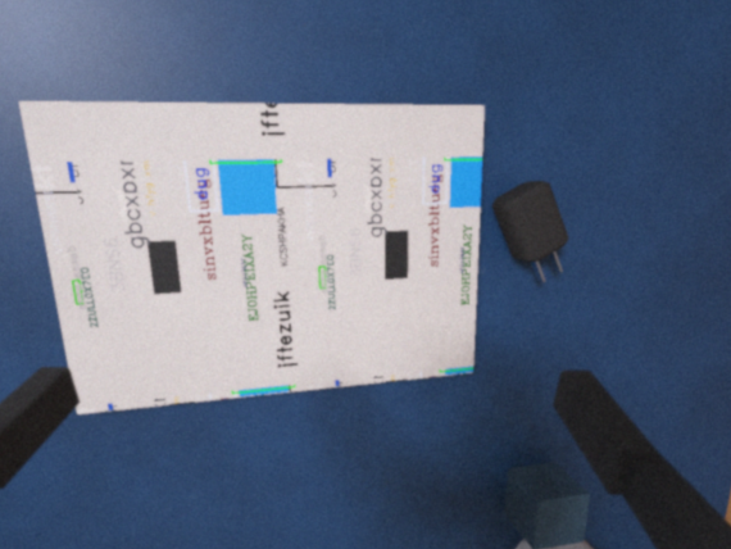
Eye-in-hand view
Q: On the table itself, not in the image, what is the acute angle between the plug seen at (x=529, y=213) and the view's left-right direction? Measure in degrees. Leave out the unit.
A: 63
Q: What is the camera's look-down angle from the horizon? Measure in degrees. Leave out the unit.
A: 74
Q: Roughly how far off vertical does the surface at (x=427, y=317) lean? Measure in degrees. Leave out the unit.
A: 90
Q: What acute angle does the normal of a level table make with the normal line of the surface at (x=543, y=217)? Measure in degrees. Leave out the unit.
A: 0
